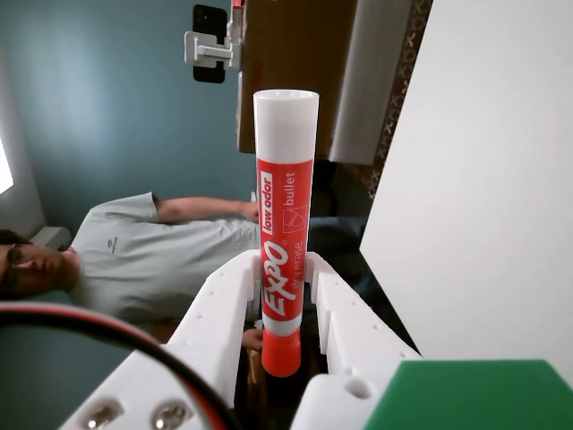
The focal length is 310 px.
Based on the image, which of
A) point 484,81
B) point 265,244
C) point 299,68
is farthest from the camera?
point 299,68

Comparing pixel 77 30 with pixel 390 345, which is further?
pixel 77 30

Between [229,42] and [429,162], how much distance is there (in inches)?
26.03

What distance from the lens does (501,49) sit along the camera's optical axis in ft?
0.889

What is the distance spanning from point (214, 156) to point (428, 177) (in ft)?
9.587

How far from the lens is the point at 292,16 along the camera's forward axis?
0.719 m

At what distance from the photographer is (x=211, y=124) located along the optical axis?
9.602 ft

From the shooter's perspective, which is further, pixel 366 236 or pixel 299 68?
pixel 299 68

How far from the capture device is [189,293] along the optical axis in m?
0.856

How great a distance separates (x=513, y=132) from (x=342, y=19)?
2.021ft

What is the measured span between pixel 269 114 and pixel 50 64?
330.3cm

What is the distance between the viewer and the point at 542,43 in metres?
0.232

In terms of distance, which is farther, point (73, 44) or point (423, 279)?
point (73, 44)

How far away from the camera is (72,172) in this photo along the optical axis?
9.995ft

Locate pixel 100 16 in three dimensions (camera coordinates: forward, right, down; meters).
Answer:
(2.375, -1.419, -1.559)

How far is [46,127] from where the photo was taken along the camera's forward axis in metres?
2.778

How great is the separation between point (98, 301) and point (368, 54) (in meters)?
0.935

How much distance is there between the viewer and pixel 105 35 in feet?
8.022

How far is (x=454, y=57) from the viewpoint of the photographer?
33.2 cm

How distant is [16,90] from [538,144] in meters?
3.550

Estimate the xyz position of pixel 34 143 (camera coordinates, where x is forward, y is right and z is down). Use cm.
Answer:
(285.3, -231.0, -69.5)

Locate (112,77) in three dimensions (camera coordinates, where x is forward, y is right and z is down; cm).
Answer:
(261.8, -145.1, -119.1)

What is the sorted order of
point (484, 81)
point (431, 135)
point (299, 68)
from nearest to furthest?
point (484, 81), point (431, 135), point (299, 68)
